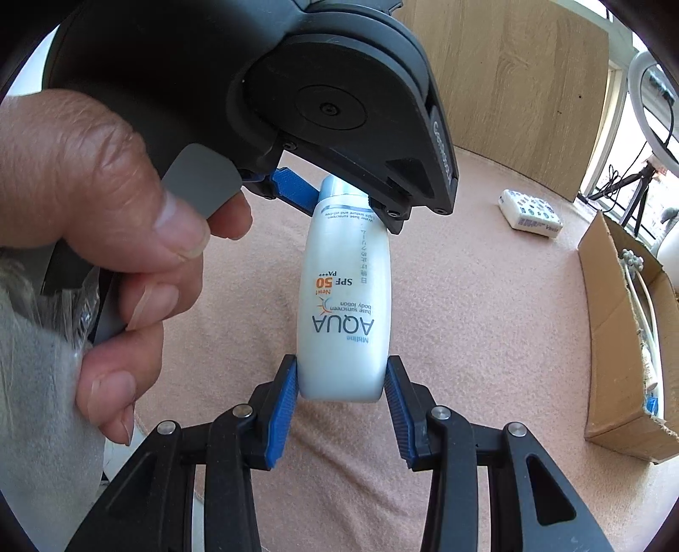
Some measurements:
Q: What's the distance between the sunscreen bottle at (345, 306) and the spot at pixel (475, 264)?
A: About 7.9 inches
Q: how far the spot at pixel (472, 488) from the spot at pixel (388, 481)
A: About 4.7 inches
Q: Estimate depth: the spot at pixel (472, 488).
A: About 1.7 inches
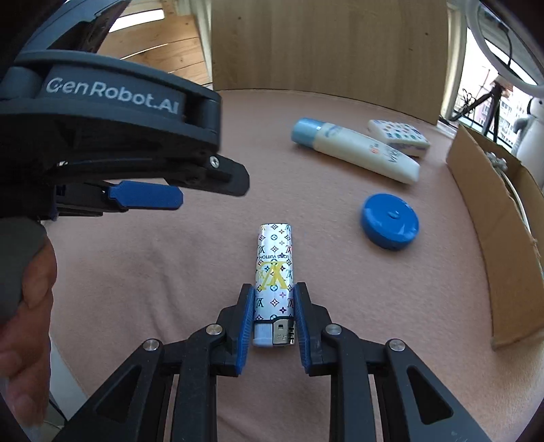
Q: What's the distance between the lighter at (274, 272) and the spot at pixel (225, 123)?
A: About 10.3 inches
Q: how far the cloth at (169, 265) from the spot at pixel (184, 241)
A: About 0.9 inches
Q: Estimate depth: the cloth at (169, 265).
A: About 5.6 inches
